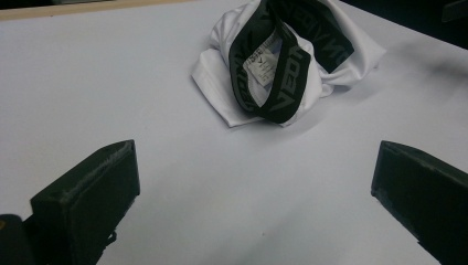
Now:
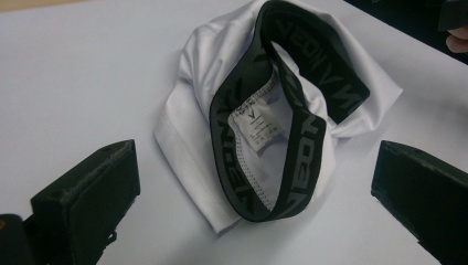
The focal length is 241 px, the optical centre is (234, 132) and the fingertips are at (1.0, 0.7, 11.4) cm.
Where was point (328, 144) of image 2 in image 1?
[314, 75]
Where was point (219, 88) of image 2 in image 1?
[235, 38]
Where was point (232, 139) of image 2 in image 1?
[245, 75]
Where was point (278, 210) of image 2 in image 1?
[271, 102]
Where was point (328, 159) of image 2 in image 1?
[314, 84]
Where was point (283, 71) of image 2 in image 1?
[280, 24]
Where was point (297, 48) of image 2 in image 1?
[298, 22]
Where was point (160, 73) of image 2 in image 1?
[197, 44]
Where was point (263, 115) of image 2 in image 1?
[268, 60]
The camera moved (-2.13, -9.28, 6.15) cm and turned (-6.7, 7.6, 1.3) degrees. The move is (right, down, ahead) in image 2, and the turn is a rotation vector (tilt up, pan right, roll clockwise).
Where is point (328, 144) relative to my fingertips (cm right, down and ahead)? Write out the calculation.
In image 1: (314, 75)
Lens distortion: small
Without the rotation = (314, 75) rotated by (6.7, -7.6, -1.3) degrees = (280, 45)
Parallax in y = 45 − 144 = -99 px
Pixels from centre = 45 − 132 = -87 px
Depth = (focal length × move down − pixels from centre × move ahead) ÷ parallax = (241 × (-9.28) − (-87) × 6.15) ÷ (-99) = (-2236.48 − (-535.05)) ÷ (-99) = -1701.43 ÷ (-99) = 17.2 cm
Right of the camera = (x − centre x) × depth ÷ focal length = (328 − 234) × 17.2 ÷ 241 = 6.7 cm
Down from the camera = (y − centre y) × depth ÷ focal length = (144 − 132) × 17.2 ÷ 241 = 0.9 cm
Offset = (right, down, depth) − fingertips = (6.7, 0.9, 17.2) − (1.0, 0.7, 11.4) = (5.7, 0.2, 5.8) cm
If I closed now, would that point be between the fingertips? no
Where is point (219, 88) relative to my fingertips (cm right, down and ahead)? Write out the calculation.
In image 1: (235, 38)
Lens distortion: small
Without the rotation = (235, 38) rotated by (6.7, -7.6, -1.3) degrees = (199, 3)
Parallax in y = 3 − 88 = -85 px
Pixels from centre = 3 − 132 = -129 px
Depth = (focal length × move down − pixels from centre × move ahead) ÷ parallax = (241 × (-9.28) − (-129) × 6.15) ÷ (-85) = (-2236.48 − (-793.35)) ÷ (-85) = -1443.13 ÷ (-85) = 17.0 cm
Right of the camera = (x − centre x) × depth ÷ focal length = (219 − 234) × 17.0 ÷ 241 = -1.1 cm
Down from the camera = (y − centre y) × depth ÷ focal length = (88 − 132) × 17.0 ÷ 241 = -3.1 cm
Offset = (right, down, depth) − fingertips = (-1.1, -3.1, 17.0) − (1.0, 0.7, 11.4) = (-2.1, -3.8, 5.6) cm
If I closed now, would that point be between the fingertips? no
